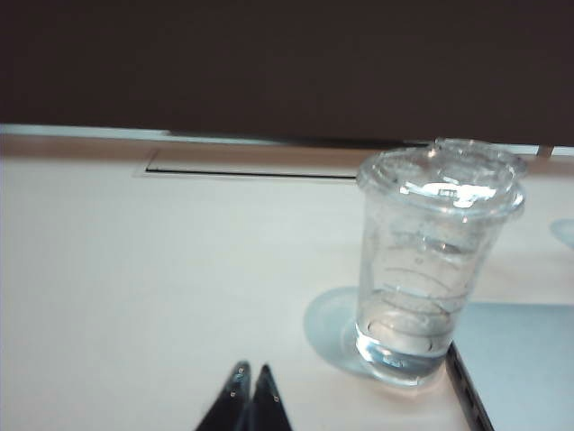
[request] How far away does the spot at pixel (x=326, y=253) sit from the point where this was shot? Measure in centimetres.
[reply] I'd estimate 43.6 centimetres.
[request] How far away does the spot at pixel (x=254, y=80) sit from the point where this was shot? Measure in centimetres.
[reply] I'd estimate 64.6 centimetres.
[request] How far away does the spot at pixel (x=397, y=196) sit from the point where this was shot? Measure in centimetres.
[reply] I'd estimate 22.5 centimetres.
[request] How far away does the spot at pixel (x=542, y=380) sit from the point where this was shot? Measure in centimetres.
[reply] I'd estimate 27.3 centimetres.
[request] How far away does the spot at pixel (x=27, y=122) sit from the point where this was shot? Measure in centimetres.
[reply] I'd estimate 67.3 centimetres.
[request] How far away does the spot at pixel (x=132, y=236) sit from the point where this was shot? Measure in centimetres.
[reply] I'd estimate 44.6 centimetres.
